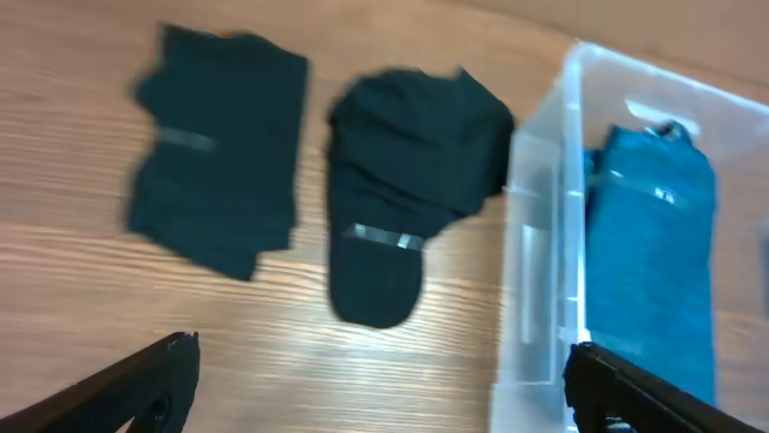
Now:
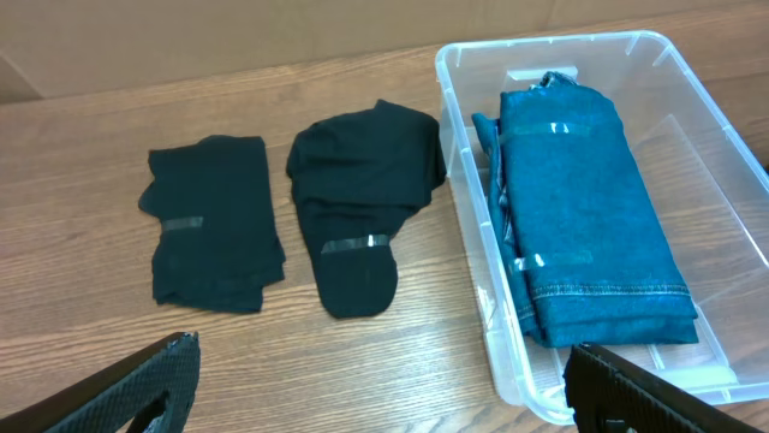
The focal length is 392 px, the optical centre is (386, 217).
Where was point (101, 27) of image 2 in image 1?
out of view
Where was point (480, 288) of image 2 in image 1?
[506, 332]
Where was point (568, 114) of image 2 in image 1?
[676, 180]
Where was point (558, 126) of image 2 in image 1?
[664, 193]
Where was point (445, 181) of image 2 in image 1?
[501, 193]
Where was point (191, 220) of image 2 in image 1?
[196, 139]
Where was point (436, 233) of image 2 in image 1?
[474, 253]
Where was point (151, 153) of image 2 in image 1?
[169, 29]
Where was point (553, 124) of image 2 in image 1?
[659, 187]
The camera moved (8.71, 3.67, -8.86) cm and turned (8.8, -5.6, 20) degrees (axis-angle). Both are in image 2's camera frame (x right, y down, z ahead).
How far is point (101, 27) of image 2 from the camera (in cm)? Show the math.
In image 1: out of view, so can't triangulate
Depth by eye ≈ 51.6 cm
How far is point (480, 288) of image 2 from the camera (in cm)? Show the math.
In image 1: (506, 332)
Lens distortion: small
Without the rotation = (506, 332) rotated by (-8.8, 5.6, -20) degrees = (603, 345)
Disparity in x = 603 - 480 = 123 px
Pixels from centre = 603 - 386 = 217 px
Depth = (focal length * move right - pixels from centre * move ahead) / disparity = (392 * 8.71 - 217 * (-8.86)) / 123 = (3414.32 - (-1922.62)) / 123 = 5336.94 / 123 = 43.4 cm
